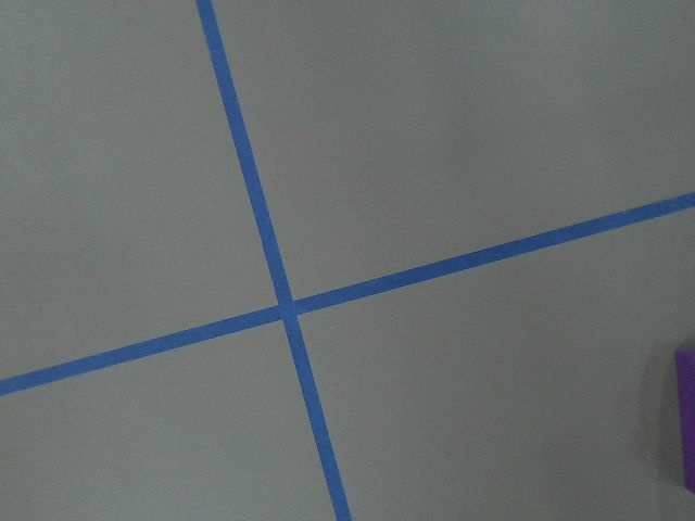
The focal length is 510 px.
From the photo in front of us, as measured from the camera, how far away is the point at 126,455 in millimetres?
339

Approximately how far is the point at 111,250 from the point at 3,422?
0.138 m

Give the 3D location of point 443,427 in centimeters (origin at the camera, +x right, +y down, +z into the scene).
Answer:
(6.4, 11.0, 34.1)

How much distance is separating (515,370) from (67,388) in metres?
0.301

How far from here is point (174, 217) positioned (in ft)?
1.109

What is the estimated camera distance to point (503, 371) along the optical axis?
0.341m

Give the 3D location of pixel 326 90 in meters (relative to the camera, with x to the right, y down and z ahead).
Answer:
(-0.015, -0.116, 0.338)

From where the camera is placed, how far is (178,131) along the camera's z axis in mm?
337

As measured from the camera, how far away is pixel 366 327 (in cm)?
34.0

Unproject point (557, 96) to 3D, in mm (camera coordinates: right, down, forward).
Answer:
(141, -113, 339)

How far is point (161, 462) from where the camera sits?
0.339 meters

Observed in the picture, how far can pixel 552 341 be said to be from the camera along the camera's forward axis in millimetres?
341

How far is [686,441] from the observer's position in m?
0.336

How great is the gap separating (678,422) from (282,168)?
0.317 metres

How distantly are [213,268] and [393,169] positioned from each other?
0.138 metres

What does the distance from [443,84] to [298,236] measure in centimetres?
14.1

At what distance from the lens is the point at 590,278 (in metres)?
0.340

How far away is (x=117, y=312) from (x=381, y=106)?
22.4cm
